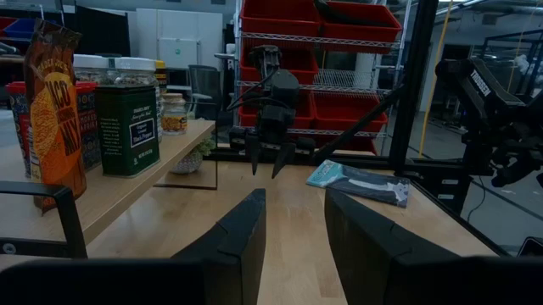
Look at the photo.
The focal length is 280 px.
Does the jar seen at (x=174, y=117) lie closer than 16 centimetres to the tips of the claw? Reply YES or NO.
NO.

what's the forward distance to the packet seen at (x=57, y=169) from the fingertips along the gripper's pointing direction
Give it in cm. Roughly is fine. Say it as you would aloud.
Eight centimetres.

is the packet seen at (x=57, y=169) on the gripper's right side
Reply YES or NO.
NO.

